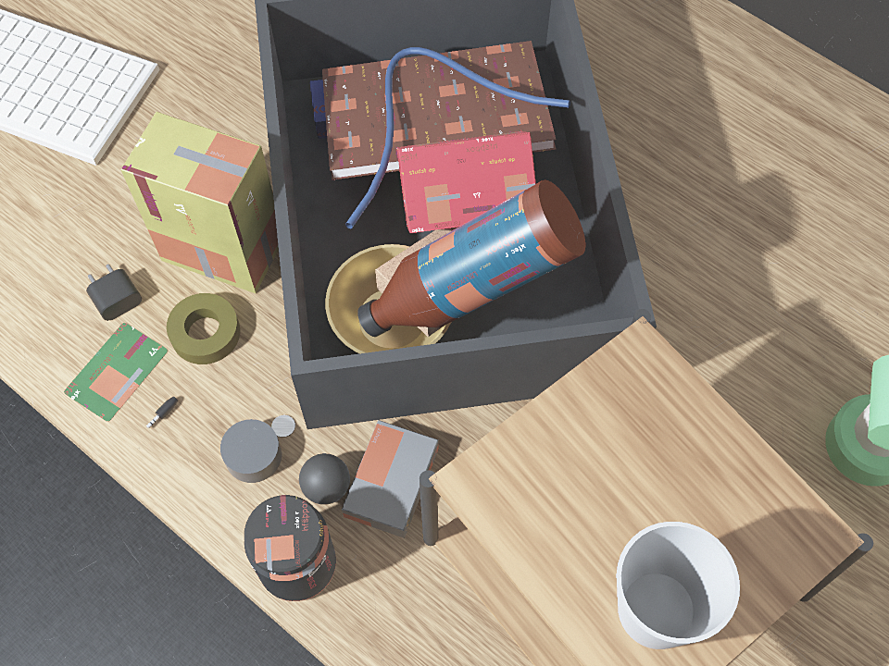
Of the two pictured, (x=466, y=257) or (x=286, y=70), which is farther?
(x=286, y=70)

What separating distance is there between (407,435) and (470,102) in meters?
0.324

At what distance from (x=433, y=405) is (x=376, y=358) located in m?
0.114

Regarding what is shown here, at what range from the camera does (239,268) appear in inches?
41.69

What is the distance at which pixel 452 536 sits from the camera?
987mm

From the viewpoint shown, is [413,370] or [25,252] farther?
[25,252]

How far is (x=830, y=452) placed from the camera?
101.5 centimetres

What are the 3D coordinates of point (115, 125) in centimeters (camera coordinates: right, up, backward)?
(-33.2, 21.0, -116.7)

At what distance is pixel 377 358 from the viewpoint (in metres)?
0.934

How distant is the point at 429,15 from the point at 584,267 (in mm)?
296

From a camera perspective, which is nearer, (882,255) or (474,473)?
(474,473)

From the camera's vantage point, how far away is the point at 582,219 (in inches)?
44.41

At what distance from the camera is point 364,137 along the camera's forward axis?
107.5 centimetres

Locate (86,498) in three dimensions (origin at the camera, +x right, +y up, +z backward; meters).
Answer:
(-0.541, -0.250, -1.749)

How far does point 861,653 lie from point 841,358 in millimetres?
268

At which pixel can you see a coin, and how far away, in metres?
(283, 425), 1.035 metres

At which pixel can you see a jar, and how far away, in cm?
[290, 548], 89.1 cm

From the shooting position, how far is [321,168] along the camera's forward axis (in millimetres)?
1155

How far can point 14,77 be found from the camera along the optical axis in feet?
3.899
